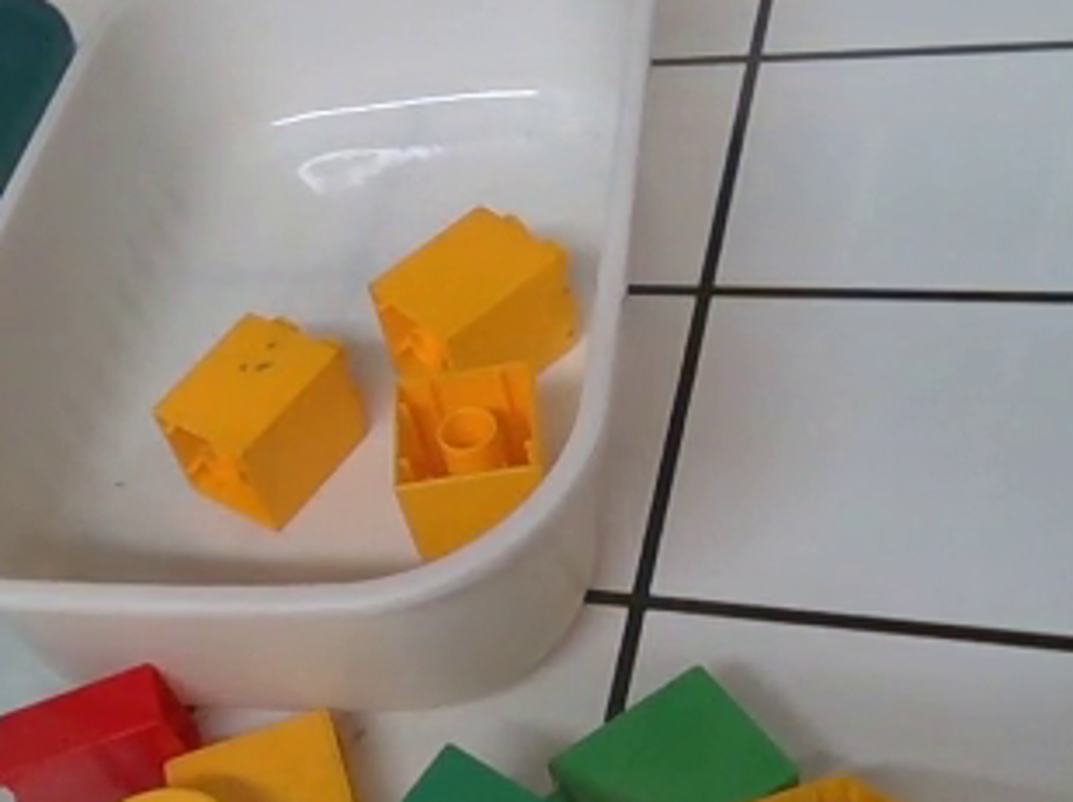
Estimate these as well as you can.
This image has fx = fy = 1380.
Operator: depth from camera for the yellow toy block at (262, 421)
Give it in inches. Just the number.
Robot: 13.0
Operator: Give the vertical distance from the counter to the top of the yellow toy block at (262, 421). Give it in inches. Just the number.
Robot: 1.3
